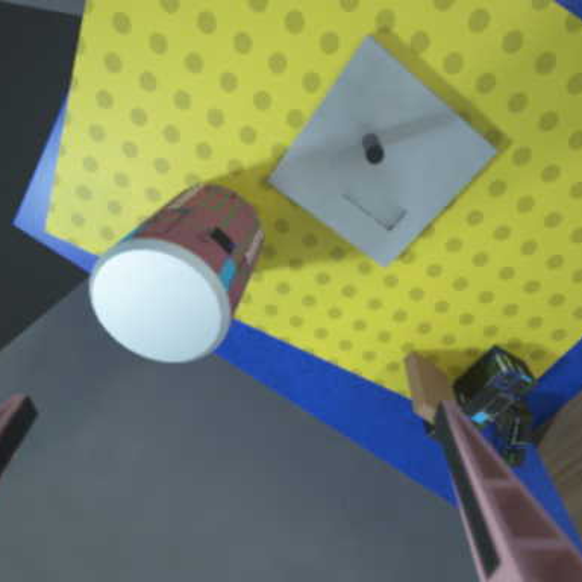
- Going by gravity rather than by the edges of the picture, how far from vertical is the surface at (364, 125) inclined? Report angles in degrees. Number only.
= 89
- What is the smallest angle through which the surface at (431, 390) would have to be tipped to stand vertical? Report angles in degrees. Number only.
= 0
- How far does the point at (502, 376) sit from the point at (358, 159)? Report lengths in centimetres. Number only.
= 19.5
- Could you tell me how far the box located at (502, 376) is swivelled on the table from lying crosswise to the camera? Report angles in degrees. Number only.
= 61
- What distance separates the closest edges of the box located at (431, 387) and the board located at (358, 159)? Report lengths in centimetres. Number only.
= 8.4
